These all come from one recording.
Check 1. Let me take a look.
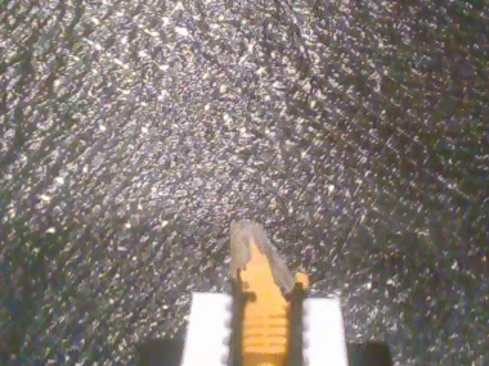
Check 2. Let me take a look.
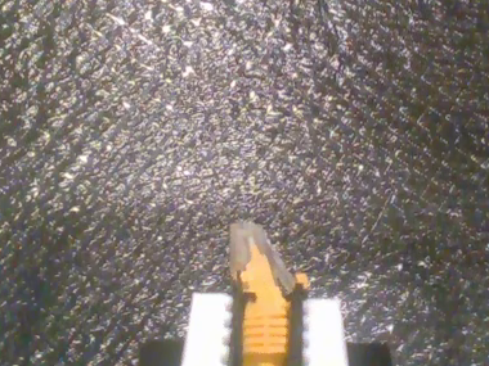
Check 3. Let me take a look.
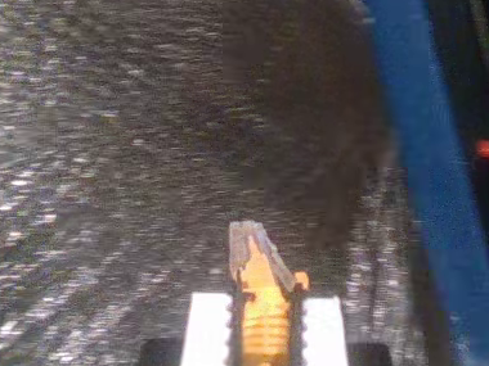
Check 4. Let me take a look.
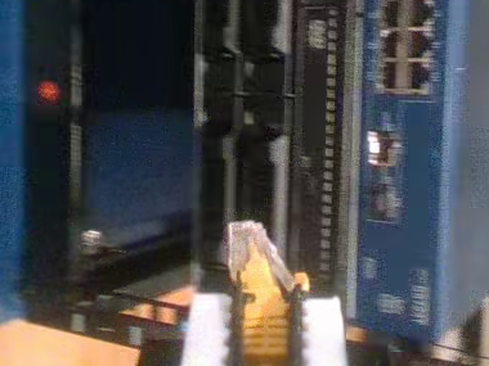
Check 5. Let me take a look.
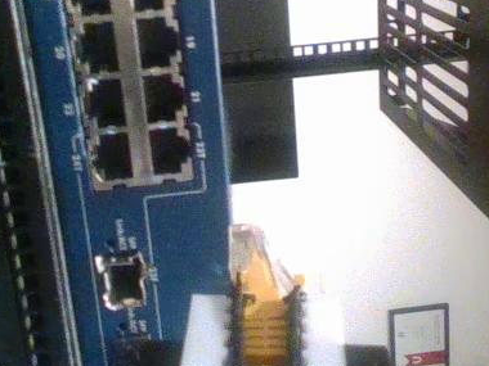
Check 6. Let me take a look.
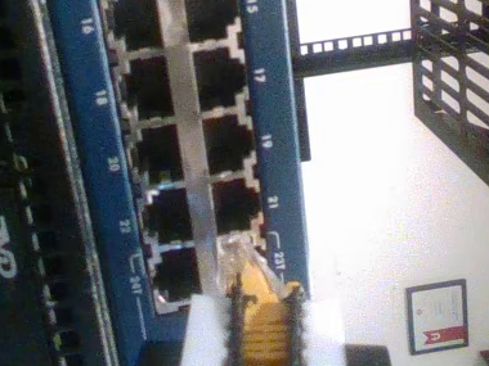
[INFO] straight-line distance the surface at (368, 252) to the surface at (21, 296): 116.8 in
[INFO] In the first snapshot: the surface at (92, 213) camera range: 12.8 in
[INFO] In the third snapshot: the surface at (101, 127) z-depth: 14.4 in
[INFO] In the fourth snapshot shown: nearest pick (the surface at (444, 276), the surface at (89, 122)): the surface at (444, 276)
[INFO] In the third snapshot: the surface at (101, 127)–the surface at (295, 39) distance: 4.7 in
